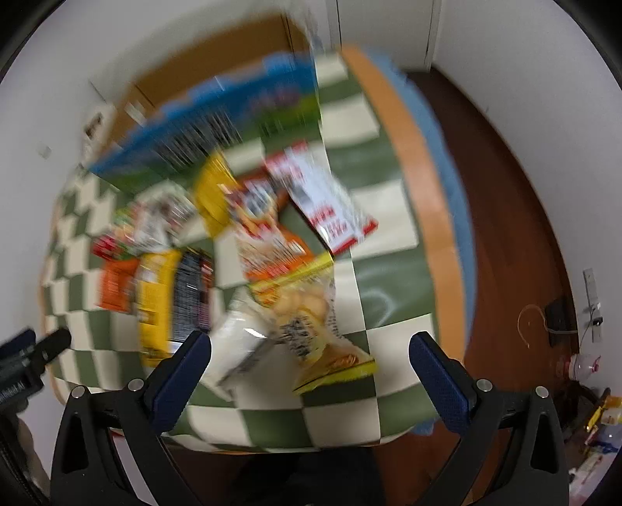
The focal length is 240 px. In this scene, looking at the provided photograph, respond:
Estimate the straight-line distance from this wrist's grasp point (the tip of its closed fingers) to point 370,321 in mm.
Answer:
144

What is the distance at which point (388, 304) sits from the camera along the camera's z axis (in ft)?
0.84

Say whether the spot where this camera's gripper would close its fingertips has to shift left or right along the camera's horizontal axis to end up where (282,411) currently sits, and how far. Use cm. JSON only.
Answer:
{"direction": "left", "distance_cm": 3.4}

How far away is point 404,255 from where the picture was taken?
0.26 metres

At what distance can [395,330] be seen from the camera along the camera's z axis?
24.9cm

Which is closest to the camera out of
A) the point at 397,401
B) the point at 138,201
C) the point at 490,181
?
the point at 397,401

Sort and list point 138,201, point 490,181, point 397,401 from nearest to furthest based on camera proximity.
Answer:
point 397,401 < point 138,201 < point 490,181

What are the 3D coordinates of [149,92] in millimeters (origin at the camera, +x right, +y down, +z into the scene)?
(-333, -353, 321)

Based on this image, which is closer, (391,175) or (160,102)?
(391,175)

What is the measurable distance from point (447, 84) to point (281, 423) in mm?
2316

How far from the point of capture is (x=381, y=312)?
0.838 feet

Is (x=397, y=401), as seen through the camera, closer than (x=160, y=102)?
Yes

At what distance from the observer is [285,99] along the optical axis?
23.4cm

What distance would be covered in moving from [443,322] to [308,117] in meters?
0.30

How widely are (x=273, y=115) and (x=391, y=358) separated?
12.47 inches

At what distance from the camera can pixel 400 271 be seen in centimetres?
26.0

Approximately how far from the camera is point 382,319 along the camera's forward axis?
25.4 centimetres

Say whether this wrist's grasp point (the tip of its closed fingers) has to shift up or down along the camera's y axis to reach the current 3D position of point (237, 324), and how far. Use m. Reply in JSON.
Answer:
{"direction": "down", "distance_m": 0.034}

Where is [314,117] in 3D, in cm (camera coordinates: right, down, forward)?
(0.6, -18.7, 27.4)

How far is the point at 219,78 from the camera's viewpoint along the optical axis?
35.8cm

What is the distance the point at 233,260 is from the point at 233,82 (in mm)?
216

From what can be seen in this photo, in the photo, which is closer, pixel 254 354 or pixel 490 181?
pixel 254 354

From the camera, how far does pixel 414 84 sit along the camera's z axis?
4.643 feet

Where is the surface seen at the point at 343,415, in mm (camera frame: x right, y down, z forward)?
(38, 175, 234)

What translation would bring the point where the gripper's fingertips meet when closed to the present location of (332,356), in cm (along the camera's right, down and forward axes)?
(2.3, 6.1, 10.6)

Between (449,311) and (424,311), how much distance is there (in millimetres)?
32

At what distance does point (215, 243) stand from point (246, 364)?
0.16 metres
